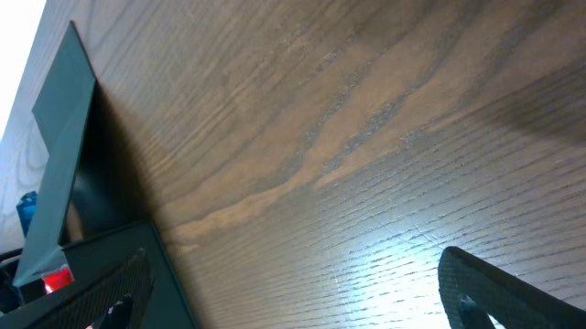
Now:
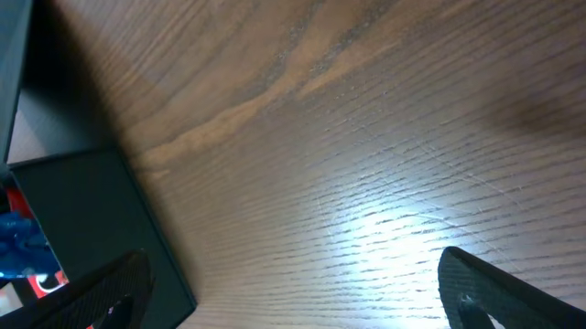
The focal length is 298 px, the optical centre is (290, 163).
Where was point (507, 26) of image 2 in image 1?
[483, 141]
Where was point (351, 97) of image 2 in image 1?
[360, 190]
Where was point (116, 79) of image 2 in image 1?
[154, 163]
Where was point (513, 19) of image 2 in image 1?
[487, 136]
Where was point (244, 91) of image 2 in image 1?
[266, 180]
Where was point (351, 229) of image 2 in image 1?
[367, 307]
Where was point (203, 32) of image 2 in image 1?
[232, 131]
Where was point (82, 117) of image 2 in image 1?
[121, 193]
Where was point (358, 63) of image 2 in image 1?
[364, 163]
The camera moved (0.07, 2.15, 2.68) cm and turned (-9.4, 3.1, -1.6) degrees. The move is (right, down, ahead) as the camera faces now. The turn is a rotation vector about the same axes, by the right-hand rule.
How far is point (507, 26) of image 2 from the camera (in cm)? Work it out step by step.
In image 1: (483, 141)
Lens distortion: small
With the camera's turn undone = (483, 141) rotated by (9.4, -3.1, 1.6) degrees = (466, 98)
Parallax in y = 98 - 26 = 72 px
Pixels from centre = 98 - 163 = -65 px
Depth = (focal length * move down - pixels from centre * move ahead) / parallax = (298 * 2.15 - (-65) * 2.68) / 72 = (640.7 - (-174.2)) / 72 = 814.9 / 72 = 11.3 cm
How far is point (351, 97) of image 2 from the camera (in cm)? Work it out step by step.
In image 1: (360, 190)
Lens distortion: small
With the camera's turn undone = (360, 190) rotated by (9.4, -3.1, 1.6) degrees = (343, 143)
Parallax in y = 143 - 97 = 46 px
Pixels from centre = 143 - 163 = -20 px
Depth = (focal length * move down - pixels from centre * move ahead) / parallax = (298 * 2.15 - (-20) * 2.68) / 46 = (640.7 - (-53.6)) / 46 = 694.3 / 46 = 15.1 cm
